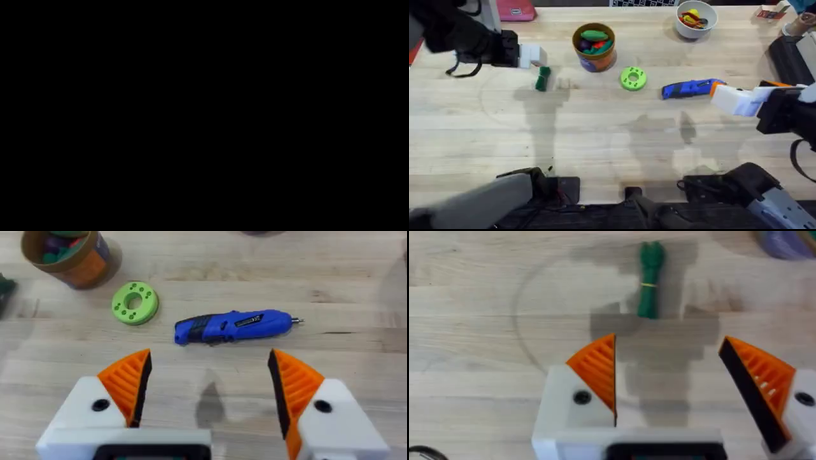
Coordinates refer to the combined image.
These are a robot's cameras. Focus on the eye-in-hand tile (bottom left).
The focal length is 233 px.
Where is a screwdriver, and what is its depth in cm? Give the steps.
Position in the image: (235, 326)
Edge pixels: (174, 334), (298, 318)
Apparent size = sqrt((298 - 174)**2 + (334 - 318)**2) = 125 px
Physical size ~ 22.4 cm
Depth = focal length * physical size / apparent size = 233 * 22.4 / 125 = 41.8 cm
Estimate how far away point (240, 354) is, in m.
0.419
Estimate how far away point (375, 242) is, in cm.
45.8
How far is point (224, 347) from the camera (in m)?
0.427
